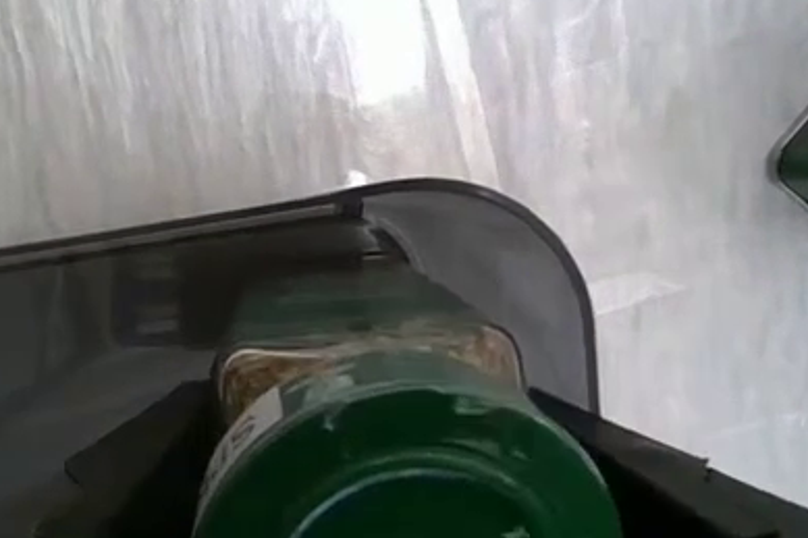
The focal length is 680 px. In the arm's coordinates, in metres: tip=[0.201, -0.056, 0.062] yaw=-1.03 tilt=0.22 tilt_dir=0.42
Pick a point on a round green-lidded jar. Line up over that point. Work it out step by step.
Round green-lidded jar: pixel (406, 522)
Spot straight below the gripper: (372, 409)
Offset right in the picture ≈ -0.002 m
Offset up in the picture ≈ 0.004 m
Picture right, in the arm's axes = (cos(yaw), sin(yaw)) = (cos(-1.03), sin(-1.03)) = (0.515, -0.857)
Picture up, in the arm's axes = (-sin(yaw), cos(yaw)) = (0.857, 0.515)
Move = offset right × picture right + offset up × picture up = -0.002 × (0.515, -0.857) + 0.004 × (0.857, 0.515) = (0.002, 0.004) m
Target = tip + move = (0.201, -0.056) + (0.002, 0.004) = (0.203, -0.052) m
Distance to move = √(0.002² + 0.004²) = 0.004 m
Lined up before the move (within 0.02 m)? 0.004 < 0.02, so yes
